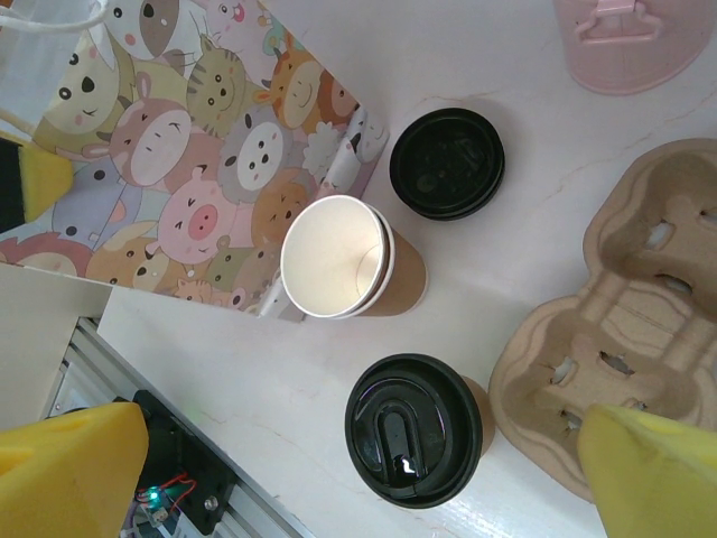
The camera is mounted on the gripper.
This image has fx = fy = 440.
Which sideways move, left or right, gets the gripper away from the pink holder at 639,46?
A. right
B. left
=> B.
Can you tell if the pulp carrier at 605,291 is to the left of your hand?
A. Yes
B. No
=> B.
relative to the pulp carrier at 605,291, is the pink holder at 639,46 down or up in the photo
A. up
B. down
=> A.
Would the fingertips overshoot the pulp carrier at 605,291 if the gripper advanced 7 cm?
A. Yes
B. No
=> B.
